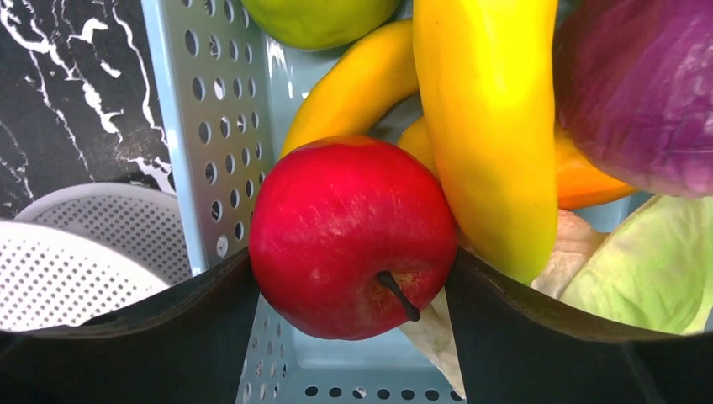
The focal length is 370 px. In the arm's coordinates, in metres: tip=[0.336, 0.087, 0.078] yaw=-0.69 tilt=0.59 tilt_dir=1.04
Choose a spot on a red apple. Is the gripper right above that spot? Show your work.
Red apple: pixel (352, 246)
Spot straight below the gripper: (352, 252)
Gap right in the picture ≈ 0.004 m
Gap up in the picture ≈ 0.019 m
Picture right, in the arm's axes = (cos(yaw), sin(yaw)) = (cos(-0.69), sin(-0.69)) = (0.771, -0.637)
Picture up, in the arm's axes = (-sin(yaw), cos(yaw)) = (0.637, 0.771)
Move = gap right × picture right + gap up × picture up = 0.004 × (0.771, -0.637) + 0.019 × (0.637, 0.771) = (0.015, 0.012) m
Goal = tip + move = (0.336, 0.087) + (0.015, 0.012) = (0.351, 0.099) m
Distance to move = √(0.015² + 0.012²) = 0.019 m
Lined up (within 0.02 m)? 0.019 < 0.02, so yes
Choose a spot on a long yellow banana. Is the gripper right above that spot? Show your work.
Long yellow banana: pixel (370, 80)
Spot straight below the gripper: (352, 252)
Gap right in the picture ≈ 0.005 m
Gap up in the picture ≈ 0.068 m
Picture right, in the arm's axes = (cos(yaw), sin(yaw)) = (cos(-0.69), sin(-0.69)) = (0.771, -0.637)
Picture up, in the arm's axes = (-sin(yaw), cos(yaw)) = (0.637, 0.771)
Move = gap right × picture right + gap up × picture up = 0.005 × (0.771, -0.637) + 0.068 × (0.637, 0.771) = (0.047, 0.049) m
Goal = tip + move = (0.336, 0.087) + (0.047, 0.049) = (0.383, 0.136) m
Distance to move = √(0.047² + 0.049²) = 0.068 m
Lined up (within 0.02 m)? 0.068 ≥ 0.02, so no
